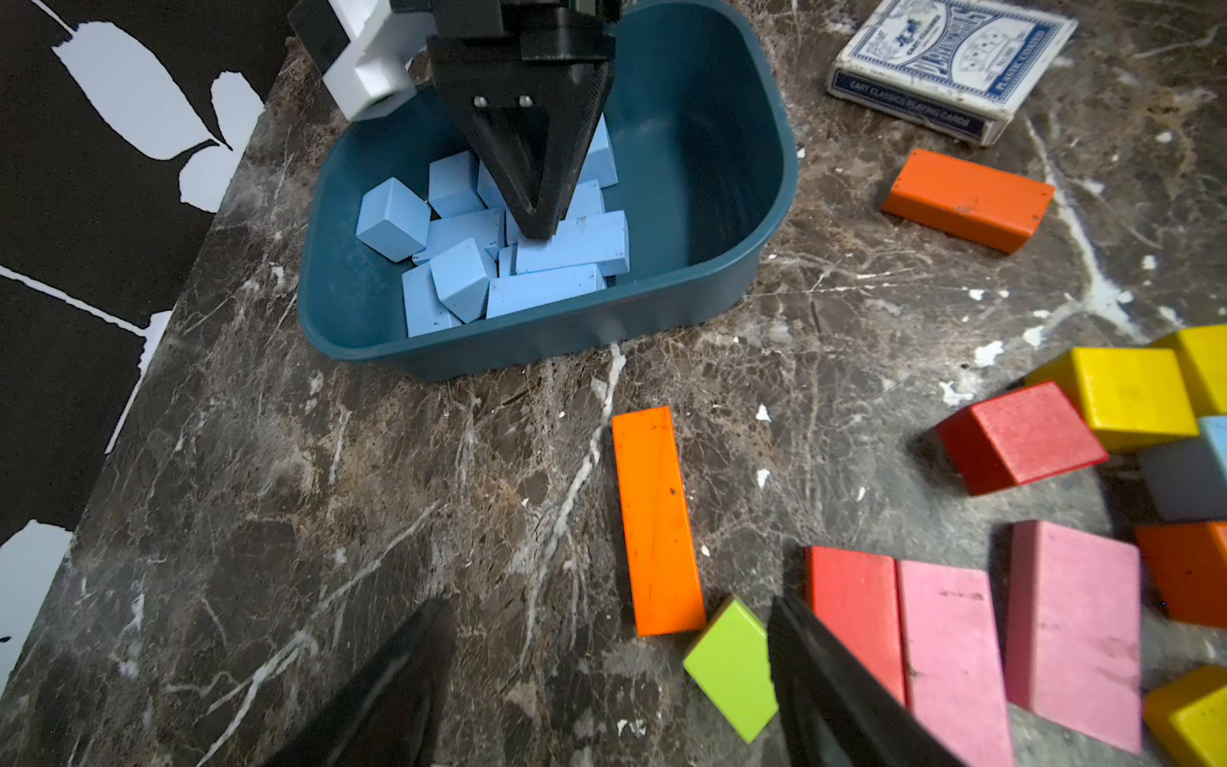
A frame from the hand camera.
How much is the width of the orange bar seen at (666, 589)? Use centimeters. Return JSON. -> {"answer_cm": 3}
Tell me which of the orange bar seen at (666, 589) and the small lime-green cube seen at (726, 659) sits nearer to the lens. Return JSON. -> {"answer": "small lime-green cube"}
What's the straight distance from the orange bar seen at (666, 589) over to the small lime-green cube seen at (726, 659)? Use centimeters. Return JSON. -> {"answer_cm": 3}
